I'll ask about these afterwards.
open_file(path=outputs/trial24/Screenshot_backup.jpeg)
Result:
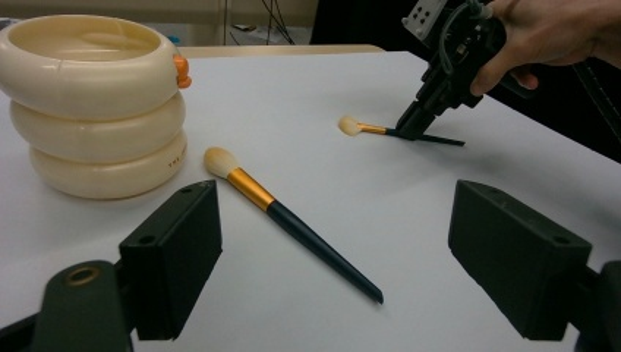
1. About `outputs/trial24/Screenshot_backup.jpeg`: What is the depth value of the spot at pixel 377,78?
52.2 cm
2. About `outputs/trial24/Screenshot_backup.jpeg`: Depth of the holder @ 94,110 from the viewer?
17.8 cm
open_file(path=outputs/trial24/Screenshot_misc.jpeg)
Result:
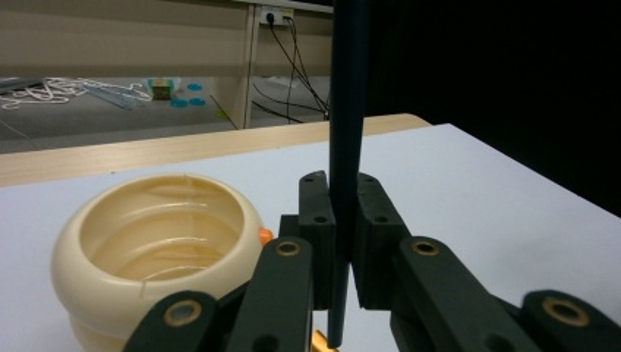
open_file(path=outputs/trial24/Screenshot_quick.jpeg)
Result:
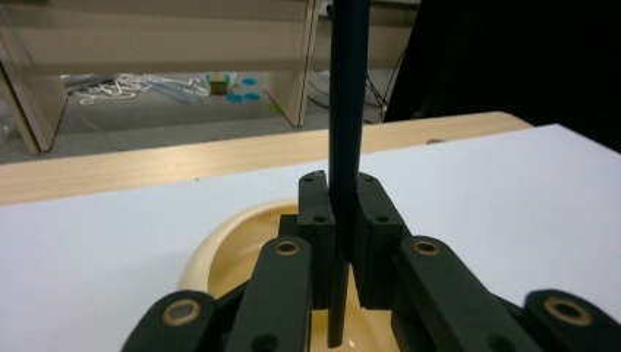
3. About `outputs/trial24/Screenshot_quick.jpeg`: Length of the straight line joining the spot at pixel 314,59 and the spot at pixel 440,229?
149.7 cm
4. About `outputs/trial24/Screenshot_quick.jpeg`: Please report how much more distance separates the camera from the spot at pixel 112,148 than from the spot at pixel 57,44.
27.9 cm
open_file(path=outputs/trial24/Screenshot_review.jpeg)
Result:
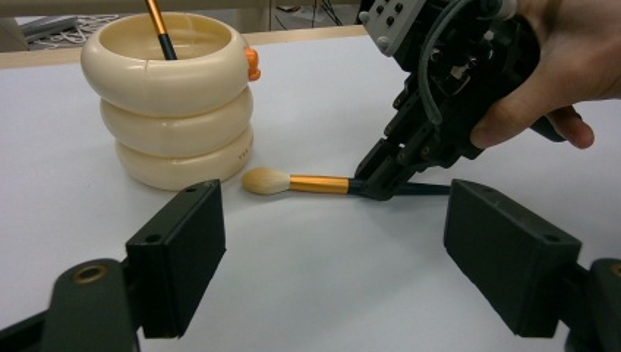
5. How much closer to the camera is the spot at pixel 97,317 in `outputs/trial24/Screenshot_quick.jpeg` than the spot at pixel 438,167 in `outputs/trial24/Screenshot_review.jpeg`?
10.3 cm
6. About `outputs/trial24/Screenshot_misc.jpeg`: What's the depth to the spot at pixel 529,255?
35.2 cm
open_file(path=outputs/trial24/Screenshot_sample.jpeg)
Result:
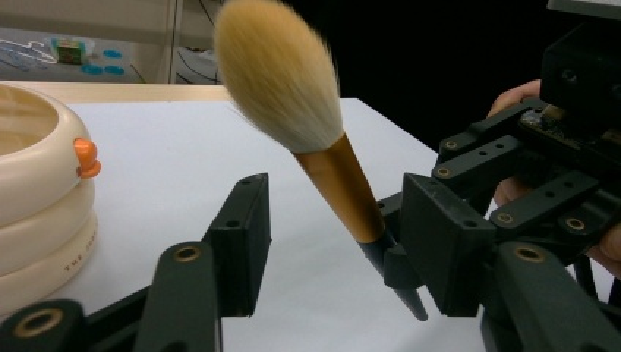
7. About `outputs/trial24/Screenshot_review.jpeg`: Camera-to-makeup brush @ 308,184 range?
24.7 cm
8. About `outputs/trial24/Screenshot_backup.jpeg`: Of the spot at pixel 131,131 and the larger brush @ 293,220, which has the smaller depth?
the spot at pixel 131,131
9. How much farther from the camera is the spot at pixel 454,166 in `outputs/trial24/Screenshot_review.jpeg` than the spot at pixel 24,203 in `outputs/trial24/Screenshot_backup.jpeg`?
8.9 cm
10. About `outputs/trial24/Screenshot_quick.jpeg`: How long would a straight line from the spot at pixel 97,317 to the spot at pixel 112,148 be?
153.1 cm
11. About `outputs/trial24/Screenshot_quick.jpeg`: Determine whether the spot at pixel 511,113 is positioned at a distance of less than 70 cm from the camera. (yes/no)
no
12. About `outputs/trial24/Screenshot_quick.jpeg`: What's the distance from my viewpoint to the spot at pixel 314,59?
164.2 cm
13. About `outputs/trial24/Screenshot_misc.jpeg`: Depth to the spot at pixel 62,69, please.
129.0 cm
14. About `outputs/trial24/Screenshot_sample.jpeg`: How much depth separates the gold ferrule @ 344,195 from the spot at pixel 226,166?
25.8 cm
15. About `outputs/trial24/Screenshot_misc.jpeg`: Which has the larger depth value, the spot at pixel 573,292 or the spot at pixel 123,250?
the spot at pixel 573,292
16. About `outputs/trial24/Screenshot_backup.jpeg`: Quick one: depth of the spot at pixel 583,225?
32.3 cm
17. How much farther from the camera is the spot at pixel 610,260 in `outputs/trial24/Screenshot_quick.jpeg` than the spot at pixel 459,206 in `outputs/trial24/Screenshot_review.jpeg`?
19.9 cm
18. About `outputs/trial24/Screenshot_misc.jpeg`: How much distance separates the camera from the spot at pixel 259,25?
154.3 cm
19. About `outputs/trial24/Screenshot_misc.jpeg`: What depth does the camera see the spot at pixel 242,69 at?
166.6 cm
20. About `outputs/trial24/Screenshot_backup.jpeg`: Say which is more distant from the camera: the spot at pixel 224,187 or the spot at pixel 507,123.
the spot at pixel 507,123
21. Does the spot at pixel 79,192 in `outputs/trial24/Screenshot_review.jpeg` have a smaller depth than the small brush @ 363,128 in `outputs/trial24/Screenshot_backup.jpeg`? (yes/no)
yes
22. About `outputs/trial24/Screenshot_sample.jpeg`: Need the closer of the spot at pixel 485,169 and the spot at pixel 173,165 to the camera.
the spot at pixel 485,169
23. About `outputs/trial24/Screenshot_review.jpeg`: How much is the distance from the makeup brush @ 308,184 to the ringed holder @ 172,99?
11.3 cm
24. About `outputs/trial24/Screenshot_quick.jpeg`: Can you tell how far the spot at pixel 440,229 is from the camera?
30.0 cm
